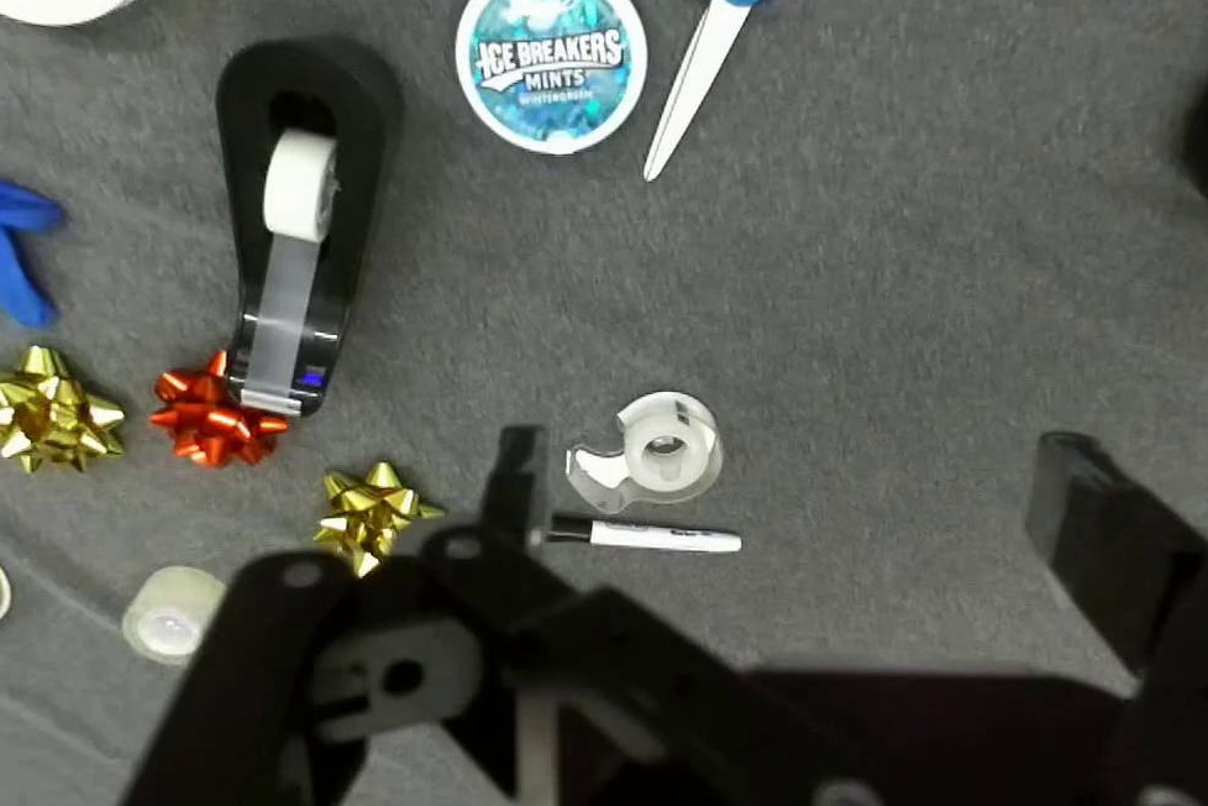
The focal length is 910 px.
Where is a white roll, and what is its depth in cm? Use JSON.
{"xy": [298, 192], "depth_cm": 35.1}
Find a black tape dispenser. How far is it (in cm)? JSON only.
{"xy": [309, 90], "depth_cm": 33.8}
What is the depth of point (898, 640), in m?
0.57
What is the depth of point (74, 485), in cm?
50.3
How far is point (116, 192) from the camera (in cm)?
41.9
